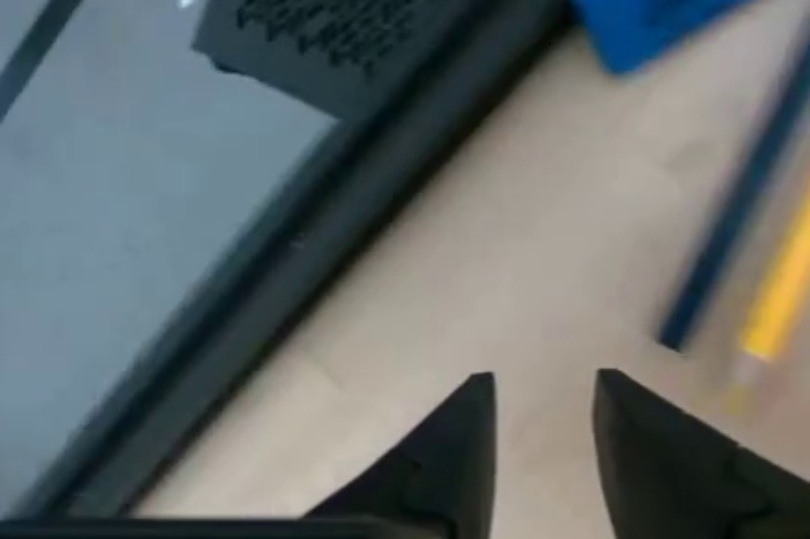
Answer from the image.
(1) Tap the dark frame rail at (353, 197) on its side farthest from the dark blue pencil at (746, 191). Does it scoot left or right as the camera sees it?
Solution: Right
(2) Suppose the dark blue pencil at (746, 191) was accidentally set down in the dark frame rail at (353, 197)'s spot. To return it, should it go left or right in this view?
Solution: Right
